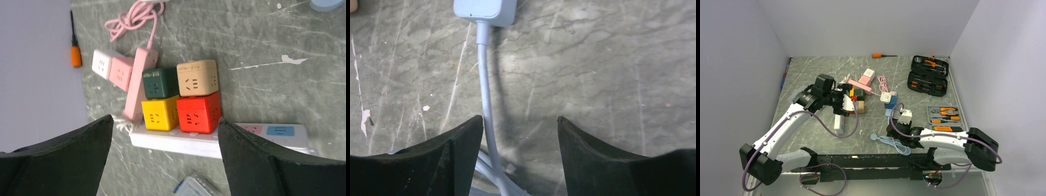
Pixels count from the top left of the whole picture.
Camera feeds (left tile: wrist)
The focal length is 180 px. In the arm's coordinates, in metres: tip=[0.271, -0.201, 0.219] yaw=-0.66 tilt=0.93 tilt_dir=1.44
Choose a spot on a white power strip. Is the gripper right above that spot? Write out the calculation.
White power strip: pixel (212, 140)
Where the gripper would land: (234, 97)
Gap right in the picture ≈ -0.009 m
Gap up in the picture ≈ -0.059 m
Picture right, in the arm's axes = (cos(yaw), sin(yaw)) = (cos(-0.66), sin(-0.66)) = (0.790, -0.613)
Picture up, in the arm's axes = (-sin(yaw), cos(yaw)) = (0.613, 0.790)
Move = gap right * picture right + gap up * picture up = -0.009 * (0.790, -0.613) + (-0.059) * (0.613, 0.790) = (-0.043, -0.041) m
Target = tip + move = (0.271, -0.201) + (-0.043, -0.041) = (0.228, -0.242) m
Length of the move = sqrt((-0.043)^2 + (-0.041)^2) = 0.059 m
Lined up (within 0.02 m)? 0.059 >= 0.02, so no
